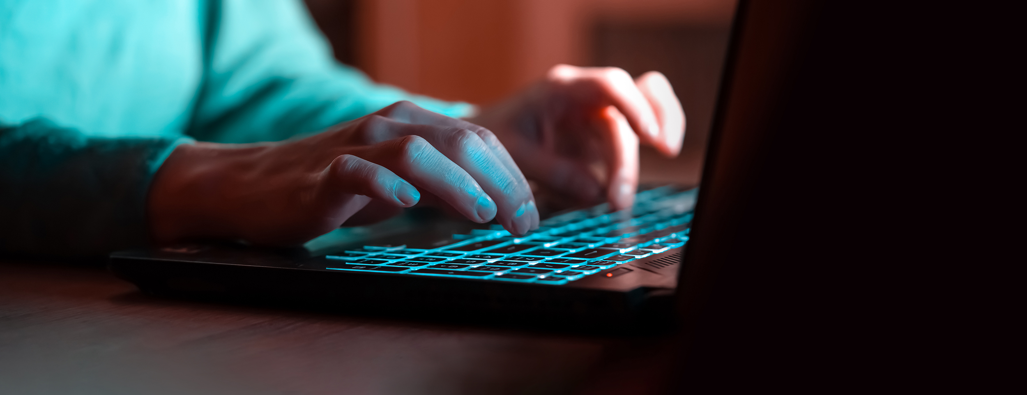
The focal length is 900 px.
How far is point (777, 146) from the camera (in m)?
0.385
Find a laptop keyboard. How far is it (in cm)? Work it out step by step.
Location: (543, 244)
Endpoints: (331, 269), (688, 223)
Span in pixels = √((688 − 331)² + (269 − 223)²) = 360 px
True span ≈ 24.0 cm
Depth = focal length × true span ÷ span in pixels = 900 × 24.0 ÷ 360 = 60.0 cm
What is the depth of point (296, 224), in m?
0.606
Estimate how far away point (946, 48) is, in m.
0.380
